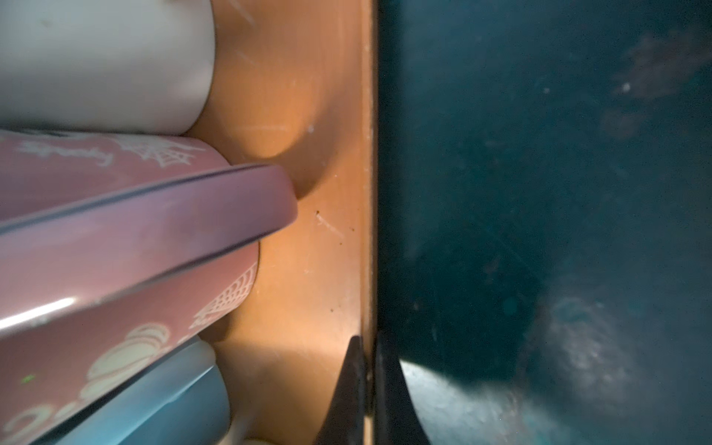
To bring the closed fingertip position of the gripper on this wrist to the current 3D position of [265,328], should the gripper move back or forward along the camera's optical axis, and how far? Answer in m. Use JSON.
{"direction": "forward", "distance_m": 0.025}

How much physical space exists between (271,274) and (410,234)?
6.5 centimetres

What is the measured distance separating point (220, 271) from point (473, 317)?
92 millimetres

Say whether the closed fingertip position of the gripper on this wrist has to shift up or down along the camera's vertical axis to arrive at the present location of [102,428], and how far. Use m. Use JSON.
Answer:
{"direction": "down", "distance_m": 0.025}

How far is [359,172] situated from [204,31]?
82 millimetres

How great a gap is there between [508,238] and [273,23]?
0.340ft

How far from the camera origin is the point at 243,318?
126mm

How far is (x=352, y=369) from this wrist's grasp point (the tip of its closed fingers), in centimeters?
2.0

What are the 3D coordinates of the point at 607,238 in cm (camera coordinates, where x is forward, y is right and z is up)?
(6.4, 6.4, -0.7)

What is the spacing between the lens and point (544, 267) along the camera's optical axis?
0.07 m

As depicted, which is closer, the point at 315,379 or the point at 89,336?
the point at 89,336

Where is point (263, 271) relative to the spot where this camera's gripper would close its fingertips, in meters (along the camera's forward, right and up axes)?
(0.018, -0.043, 0.024)

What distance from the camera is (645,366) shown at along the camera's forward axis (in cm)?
6.5

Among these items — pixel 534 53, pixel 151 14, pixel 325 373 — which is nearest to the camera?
pixel 534 53

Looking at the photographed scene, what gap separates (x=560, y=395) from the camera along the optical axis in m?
0.07

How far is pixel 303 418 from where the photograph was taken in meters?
0.12

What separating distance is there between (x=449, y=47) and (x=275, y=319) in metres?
0.12

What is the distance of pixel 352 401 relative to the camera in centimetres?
6.4

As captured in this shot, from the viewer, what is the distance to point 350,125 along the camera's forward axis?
83 millimetres

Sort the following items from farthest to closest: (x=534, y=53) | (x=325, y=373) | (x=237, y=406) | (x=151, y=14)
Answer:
1. (x=237, y=406)
2. (x=325, y=373)
3. (x=151, y=14)
4. (x=534, y=53)

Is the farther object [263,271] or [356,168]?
[263,271]

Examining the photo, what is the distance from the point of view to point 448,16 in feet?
0.23

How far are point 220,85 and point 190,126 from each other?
2.4 cm

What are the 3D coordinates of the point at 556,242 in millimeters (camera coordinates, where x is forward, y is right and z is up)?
(68, 55, -9)

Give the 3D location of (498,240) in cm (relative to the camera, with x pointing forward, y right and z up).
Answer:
(7.4, 4.2, -0.9)

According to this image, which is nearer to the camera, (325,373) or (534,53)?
(534,53)

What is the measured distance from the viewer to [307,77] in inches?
3.42
